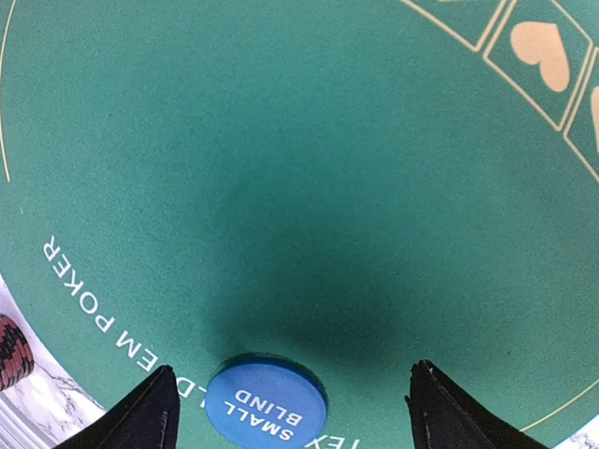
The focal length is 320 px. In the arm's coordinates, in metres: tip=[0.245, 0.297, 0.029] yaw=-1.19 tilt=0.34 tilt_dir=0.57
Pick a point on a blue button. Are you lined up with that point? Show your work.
Blue button: pixel (266, 404)
Where the gripper would land: (298, 359)
Gap right in the image ≈ -0.013 m
Gap up in the image ≈ -0.021 m
Image right, in the arm's axes = (cos(yaw), sin(yaw)) = (cos(-1.19), sin(-1.19)) = (0.372, -0.928)
Image up, in the arm's axes = (-sin(yaw), cos(yaw)) = (0.928, 0.372)
Move = gap right × image right + gap up × image up = -0.013 × (0.372, -0.928) + (-0.021) × (0.928, 0.372) = (-0.024, 0.004) m
New position = tip + move = (0.245, 0.297) + (-0.024, 0.004) = (0.221, 0.301) m
Length of the move = √((-0.024)² + 0.004²) = 0.024 m
Lined up (within 0.02 m)? 0.024 ≥ 0.02, so no
